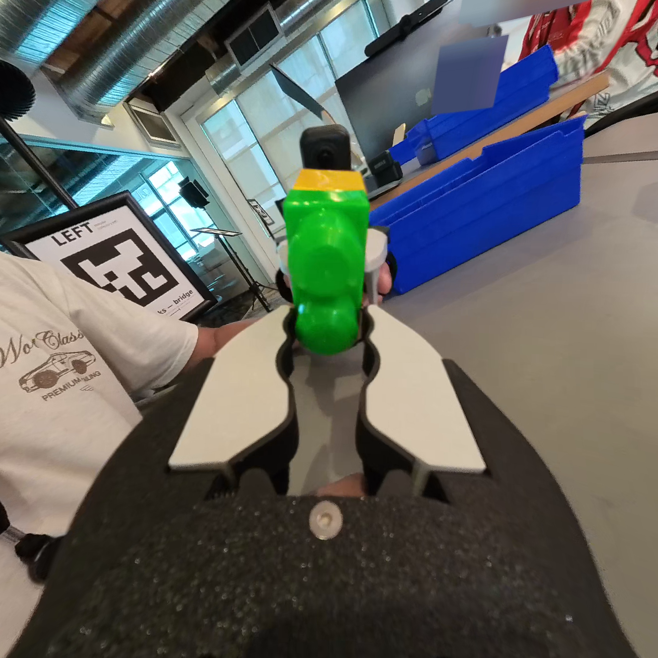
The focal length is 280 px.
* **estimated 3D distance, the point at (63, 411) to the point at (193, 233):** 5.32 meters
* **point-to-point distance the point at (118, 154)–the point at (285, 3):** 2.65 meters
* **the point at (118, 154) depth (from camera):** 3.17 meters
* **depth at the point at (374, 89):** 3.13 meters
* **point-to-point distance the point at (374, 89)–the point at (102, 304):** 3.92 meters
